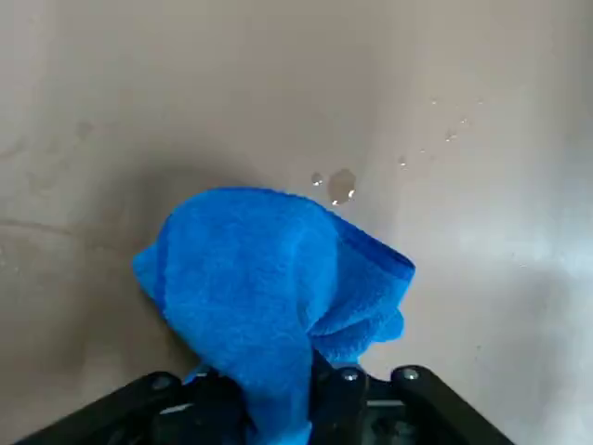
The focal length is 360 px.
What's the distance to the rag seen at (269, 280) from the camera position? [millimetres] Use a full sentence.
The range from the camera to the rag seen at (269, 280) is 114 millimetres.

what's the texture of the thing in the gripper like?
it looks soft and fuzzy, like terry or microfibre.

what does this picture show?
a black gripper holding a blue cloth over a shiny, pale surface with some droplets on it.

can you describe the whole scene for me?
a black gripper at the bottom of the view is holding a bunched-up blue cloth against a smooth, greyish-beige surface. a few droplets are scattered on the surface above the cloth, and there are faint smudges on the left. light reflects off the right side, while a soft shadow falls to the left of the cloth.

